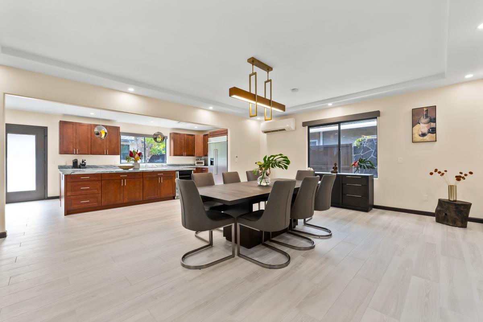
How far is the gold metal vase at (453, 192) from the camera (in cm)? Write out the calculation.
Opposite edges: (452, 184), (452, 201)
Physical size ≈ 28.8 cm
Apparent size = 201 - 184 = 17 px
Focal length ≈ 210 px
Depth = focal length × physical size / apparent size = 210 × 28.8 / 17 = 355.8 cm
